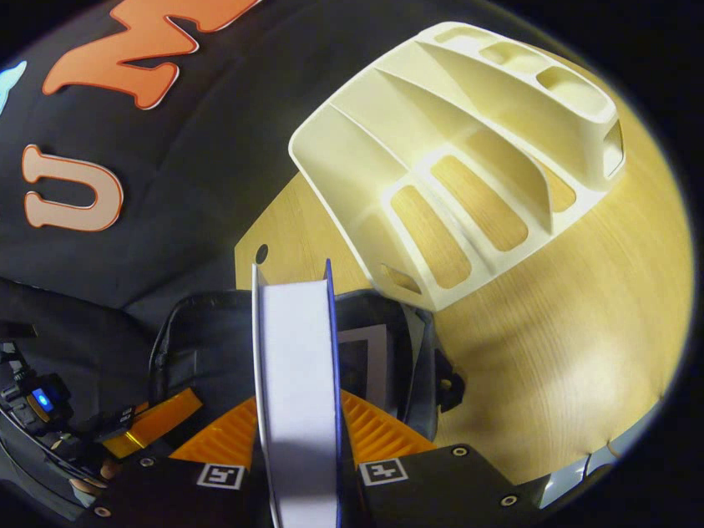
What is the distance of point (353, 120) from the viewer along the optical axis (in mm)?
289

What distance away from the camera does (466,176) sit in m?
0.33

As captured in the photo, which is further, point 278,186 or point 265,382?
point 278,186

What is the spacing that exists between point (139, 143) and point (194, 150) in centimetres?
12.1

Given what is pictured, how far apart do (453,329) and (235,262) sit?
2.090 feet

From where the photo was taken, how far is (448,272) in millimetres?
323

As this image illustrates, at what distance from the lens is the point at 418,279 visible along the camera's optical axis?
1.089ft

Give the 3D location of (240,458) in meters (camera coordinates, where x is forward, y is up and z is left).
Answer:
(0.066, -0.079, 0.035)

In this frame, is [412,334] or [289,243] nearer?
[412,334]

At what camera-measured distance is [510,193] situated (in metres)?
0.29

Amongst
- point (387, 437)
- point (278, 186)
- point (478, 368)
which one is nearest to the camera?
point (387, 437)

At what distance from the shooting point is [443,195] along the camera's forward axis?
354 millimetres

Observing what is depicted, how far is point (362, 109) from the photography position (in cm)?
28.3

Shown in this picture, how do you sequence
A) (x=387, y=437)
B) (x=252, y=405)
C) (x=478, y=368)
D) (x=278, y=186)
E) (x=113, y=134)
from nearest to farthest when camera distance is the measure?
(x=387, y=437), (x=252, y=405), (x=478, y=368), (x=113, y=134), (x=278, y=186)

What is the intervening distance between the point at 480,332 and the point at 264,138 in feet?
1.80

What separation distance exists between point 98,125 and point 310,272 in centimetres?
55.2

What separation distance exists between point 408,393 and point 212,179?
0.60 m

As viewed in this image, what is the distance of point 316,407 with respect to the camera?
10.2 cm

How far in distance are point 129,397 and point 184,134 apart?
0.98 meters

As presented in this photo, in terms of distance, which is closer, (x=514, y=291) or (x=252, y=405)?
(x=252, y=405)

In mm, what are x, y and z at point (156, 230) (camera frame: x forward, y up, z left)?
(563, 115, 503)

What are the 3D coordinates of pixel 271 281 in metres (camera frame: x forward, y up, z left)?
(0.574, -0.043, 0.177)

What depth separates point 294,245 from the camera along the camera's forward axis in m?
0.56
